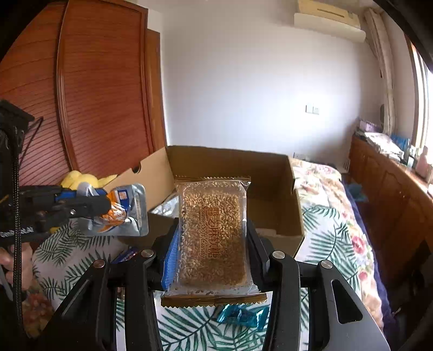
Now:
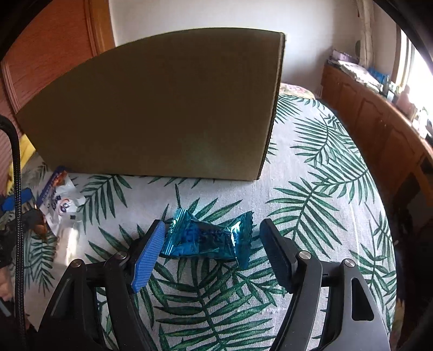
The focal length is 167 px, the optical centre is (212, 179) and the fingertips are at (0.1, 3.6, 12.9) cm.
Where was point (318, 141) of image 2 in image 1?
[325, 254]
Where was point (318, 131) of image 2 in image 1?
[327, 244]
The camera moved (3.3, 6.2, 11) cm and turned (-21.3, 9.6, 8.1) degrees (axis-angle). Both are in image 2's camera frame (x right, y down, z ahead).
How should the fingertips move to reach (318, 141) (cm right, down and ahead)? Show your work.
In image 1: (325, 254)
Lens distortion: too large to triangulate
Estimated depth ≈ 18.3 cm
Right of the camera ≈ 14.0 cm
Down from the camera ≈ -5.0 cm
Offset = (right, down, depth) - fingertips = (14.0, -5.0, 18.3) - (0.1, 3.6, 12.9) = (13.9, -8.6, 5.4) cm
Between the fingers? no
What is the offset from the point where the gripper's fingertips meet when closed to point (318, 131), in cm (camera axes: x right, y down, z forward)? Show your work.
In image 1: (327, 244)
Lens distortion: too large to triangulate
Estimated depth ≈ 19.8 cm
Right of the camera ≈ 15.3 cm
Down from the camera ≈ -6.8 cm
Offset = (right, down, depth) - fingertips = (15.3, -6.8, 19.8) - (0.1, 3.6, 12.9) = (15.2, -10.4, 6.9) cm
Between the fingers? no
